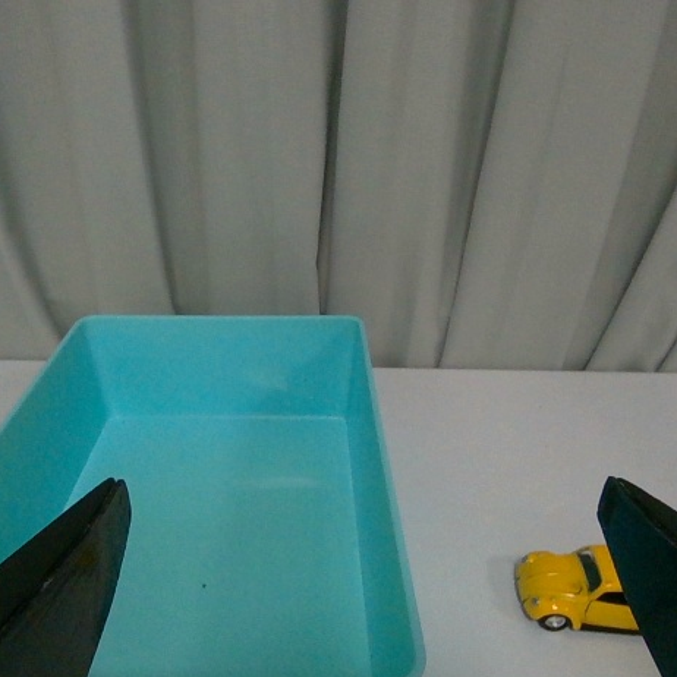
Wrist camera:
Question: If the image were rotated by two quarter turns, would the toy at pixel (x=556, y=601) sit on the left or right? Return JSON.
Answer: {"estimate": "left"}

Question: If I poke the toy at pixel (x=556, y=601) on its right side, will it slide toward the centre of the photo? Return JSON.
Answer: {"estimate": "yes"}

